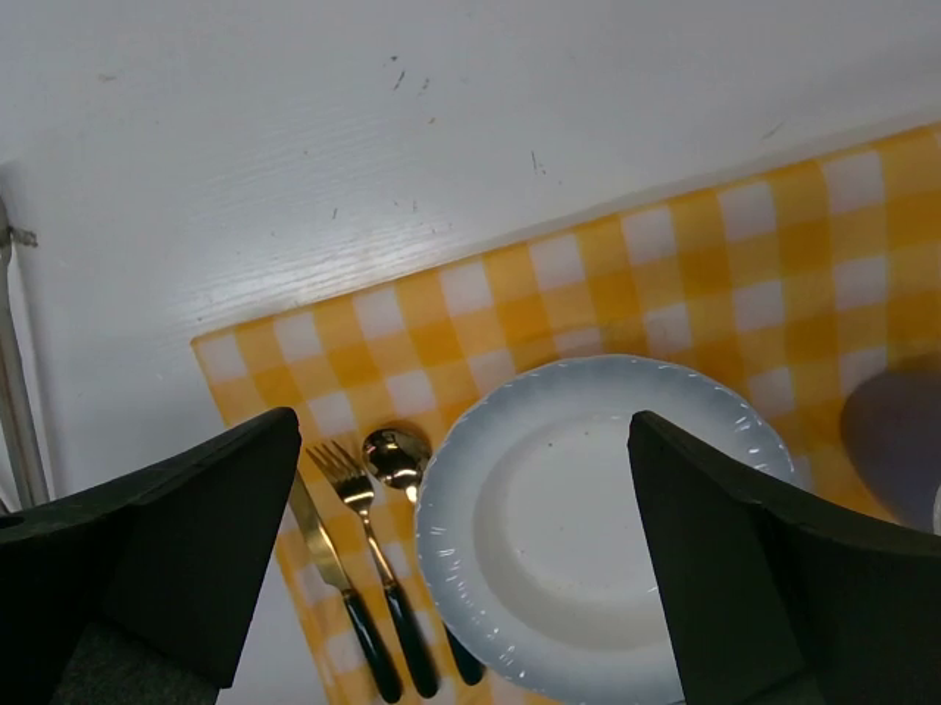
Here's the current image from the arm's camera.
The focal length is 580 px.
To grasp the white plate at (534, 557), the jaws have to slide right.
Seen from the camera, the white plate lies at a depth of 13.6 inches.
